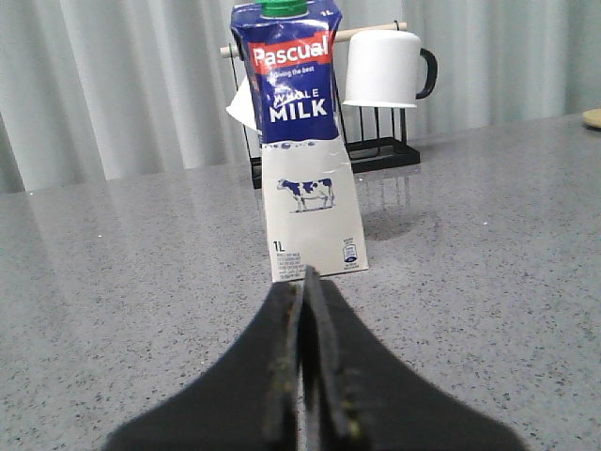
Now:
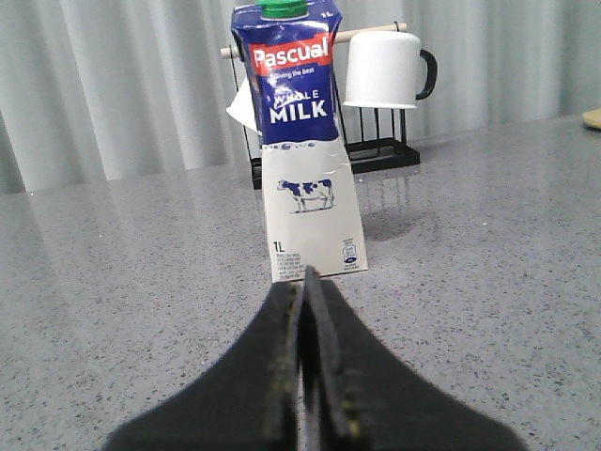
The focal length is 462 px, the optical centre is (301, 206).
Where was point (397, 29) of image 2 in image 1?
[397, 28]
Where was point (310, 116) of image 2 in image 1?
[310, 114]
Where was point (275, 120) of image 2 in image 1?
[275, 119]
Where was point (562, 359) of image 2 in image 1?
[563, 359]
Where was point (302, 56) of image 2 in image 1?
[302, 55]
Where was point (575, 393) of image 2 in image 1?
[576, 393]
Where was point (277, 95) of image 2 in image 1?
[277, 94]
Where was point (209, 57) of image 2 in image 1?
[209, 56]
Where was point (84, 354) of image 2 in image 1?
[83, 354]
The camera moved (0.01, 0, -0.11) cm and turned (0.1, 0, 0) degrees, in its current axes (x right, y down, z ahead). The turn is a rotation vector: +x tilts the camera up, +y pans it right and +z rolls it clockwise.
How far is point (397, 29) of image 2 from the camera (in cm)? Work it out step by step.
In image 1: (397, 28)
Lens distortion: small
Without the rotation = (397, 28) rotated by (-0.1, 0, 0) degrees = (397, 29)
Parallax in x = 397 - 397 = 0 px, too small to triangulate
Depth by eye ~ 59.6 cm
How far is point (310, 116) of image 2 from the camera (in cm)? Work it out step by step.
In image 1: (310, 114)
Lens distortion: small
Without the rotation = (310, 114) rotated by (-0.1, 0, 0) degrees = (310, 115)
Parallax in y = 115 - 116 = -1 px, too small to triangulate
Depth by eye ~ 30.0 cm
